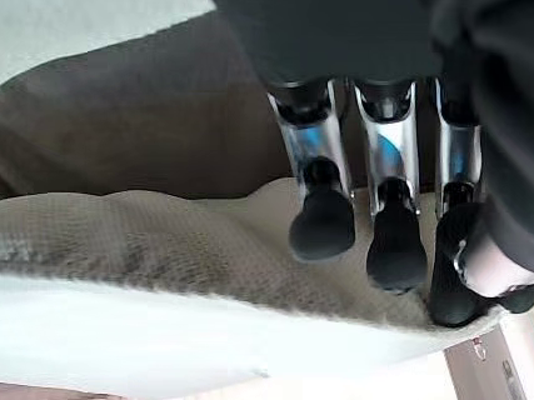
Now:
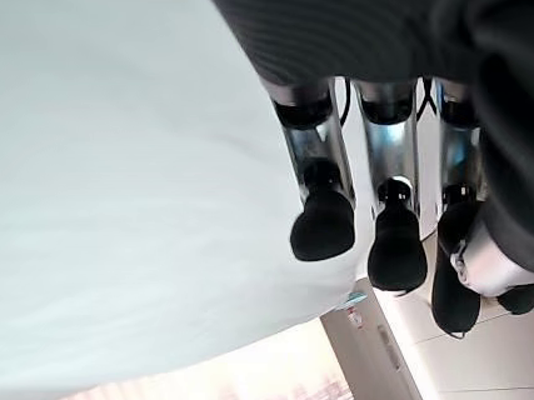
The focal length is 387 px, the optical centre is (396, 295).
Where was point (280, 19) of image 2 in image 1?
on the gripper
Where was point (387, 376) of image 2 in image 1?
out of view
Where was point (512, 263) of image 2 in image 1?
on the gripper
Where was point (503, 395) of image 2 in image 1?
out of view
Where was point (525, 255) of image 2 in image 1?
on the gripper
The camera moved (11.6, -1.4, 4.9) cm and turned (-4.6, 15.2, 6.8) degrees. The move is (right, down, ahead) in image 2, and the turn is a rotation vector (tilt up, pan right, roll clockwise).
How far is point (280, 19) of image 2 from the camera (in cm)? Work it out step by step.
In image 1: it moves with the camera, so can't triangulate
Depth by eye ≈ 8.1 cm
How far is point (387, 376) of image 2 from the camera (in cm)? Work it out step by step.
In image 1: out of view, so can't triangulate
Depth by eye ≈ 183.8 cm
